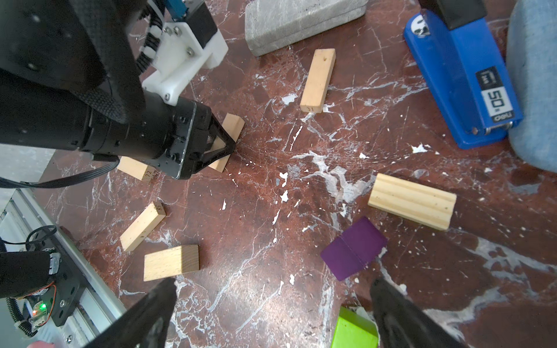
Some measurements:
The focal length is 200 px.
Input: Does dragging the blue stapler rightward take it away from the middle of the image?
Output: yes
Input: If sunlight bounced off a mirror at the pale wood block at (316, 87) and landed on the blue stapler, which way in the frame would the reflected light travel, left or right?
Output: right
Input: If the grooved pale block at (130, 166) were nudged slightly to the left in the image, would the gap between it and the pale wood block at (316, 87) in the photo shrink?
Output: no
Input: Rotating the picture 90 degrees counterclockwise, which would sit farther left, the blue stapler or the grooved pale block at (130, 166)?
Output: the blue stapler
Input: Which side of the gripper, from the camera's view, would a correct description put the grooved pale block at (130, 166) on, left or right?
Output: left
